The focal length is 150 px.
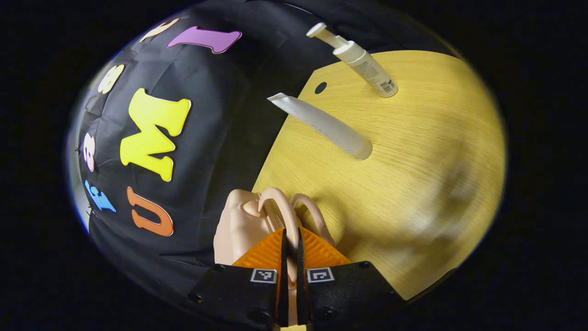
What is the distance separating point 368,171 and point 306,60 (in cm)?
54.9

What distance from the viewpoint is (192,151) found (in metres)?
0.443

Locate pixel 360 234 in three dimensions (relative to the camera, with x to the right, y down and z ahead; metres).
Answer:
(0.100, 0.113, 0.179)

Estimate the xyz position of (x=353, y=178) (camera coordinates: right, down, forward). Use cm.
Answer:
(10.0, 2.2, 22.8)

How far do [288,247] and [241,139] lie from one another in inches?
18.61

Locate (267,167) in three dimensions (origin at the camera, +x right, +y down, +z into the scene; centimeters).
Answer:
(-9.9, 0.0, 54.4)

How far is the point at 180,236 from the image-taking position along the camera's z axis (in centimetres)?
54.3

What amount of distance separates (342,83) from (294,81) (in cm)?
23.2

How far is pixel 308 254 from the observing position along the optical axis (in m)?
0.089

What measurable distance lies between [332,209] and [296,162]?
0.193 m

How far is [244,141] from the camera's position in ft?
1.664

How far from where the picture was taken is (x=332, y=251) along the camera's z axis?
91 mm

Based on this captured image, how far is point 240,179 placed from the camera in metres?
0.558

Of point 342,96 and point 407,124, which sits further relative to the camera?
point 342,96

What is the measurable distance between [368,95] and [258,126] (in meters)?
0.388

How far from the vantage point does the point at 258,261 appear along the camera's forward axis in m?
0.077

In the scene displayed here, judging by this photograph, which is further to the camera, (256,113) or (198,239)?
(198,239)

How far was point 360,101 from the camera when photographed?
260 millimetres

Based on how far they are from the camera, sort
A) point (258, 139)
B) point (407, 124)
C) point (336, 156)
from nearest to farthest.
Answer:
1. point (407, 124)
2. point (336, 156)
3. point (258, 139)

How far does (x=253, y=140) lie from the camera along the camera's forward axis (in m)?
0.520

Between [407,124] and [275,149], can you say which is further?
[275,149]

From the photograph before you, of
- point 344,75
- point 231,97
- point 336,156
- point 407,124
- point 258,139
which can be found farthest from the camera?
point 258,139

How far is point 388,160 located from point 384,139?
0.041 m
